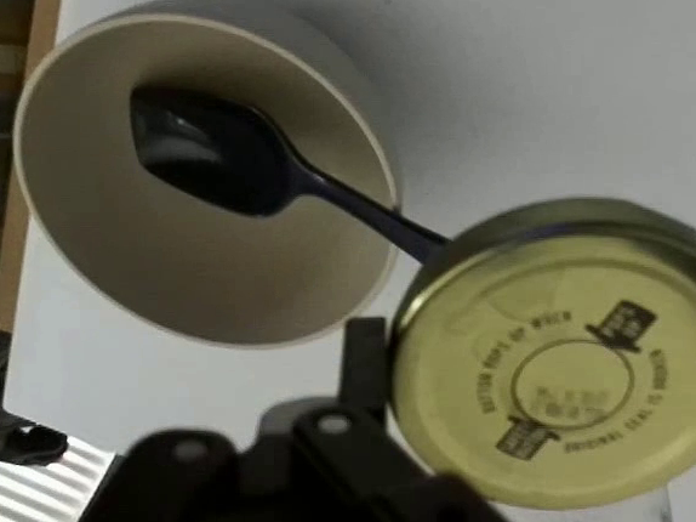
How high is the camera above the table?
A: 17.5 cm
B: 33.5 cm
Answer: B
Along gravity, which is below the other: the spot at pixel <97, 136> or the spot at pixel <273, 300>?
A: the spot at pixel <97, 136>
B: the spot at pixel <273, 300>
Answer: A
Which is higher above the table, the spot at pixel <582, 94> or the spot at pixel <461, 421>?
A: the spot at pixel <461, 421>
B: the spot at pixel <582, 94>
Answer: A
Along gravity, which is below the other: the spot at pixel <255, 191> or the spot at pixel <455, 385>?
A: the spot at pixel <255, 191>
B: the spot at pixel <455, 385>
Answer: A
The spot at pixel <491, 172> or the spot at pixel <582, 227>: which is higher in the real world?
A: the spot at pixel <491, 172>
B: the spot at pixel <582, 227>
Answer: B
